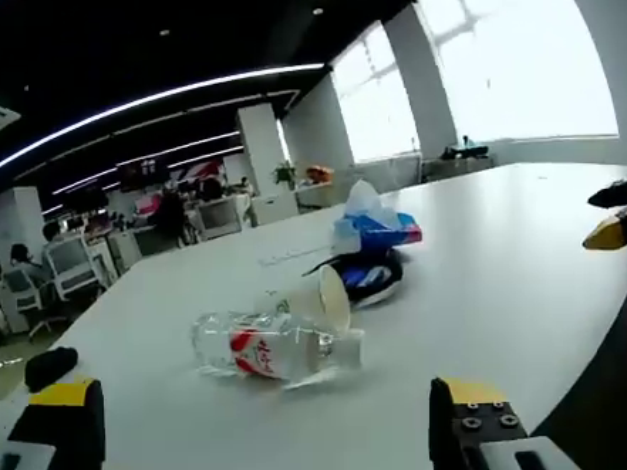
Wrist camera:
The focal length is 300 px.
camera-to-pixel <266, 233> distance (cm): 103.2
camera-to-pixel <329, 232> distance (cm): 85.2
camera-to-pixel <239, 114> distance (cm): 508.4
camera-to-pixel <86, 270> distance (cm): 223.4
camera-to-pixel <444, 225> distance (cm): 65.4
camera-to-pixel <312, 314> distance (cm): 27.5
pixel <44, 337> z distance from camera (cm): 221.7
